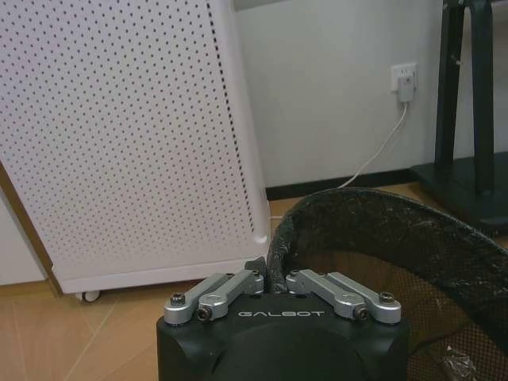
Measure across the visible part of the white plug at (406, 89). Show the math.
True size ~ 8.7 cm
Edge pixels: (406, 75), (406, 102)
Apparent size = 102 - 75 = 27 px
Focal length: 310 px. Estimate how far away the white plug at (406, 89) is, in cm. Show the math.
Depth = focal length * true size / apparent size = 310 * 8.7 / 27 = 99.9 cm
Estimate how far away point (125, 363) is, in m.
0.656
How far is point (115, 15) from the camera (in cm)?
55.6
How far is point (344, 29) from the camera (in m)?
1.013
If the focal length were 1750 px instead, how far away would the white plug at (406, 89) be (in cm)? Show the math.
Depth = focal length * true size / apparent size = 1750 * 8.7 / 27 = 563.9 cm
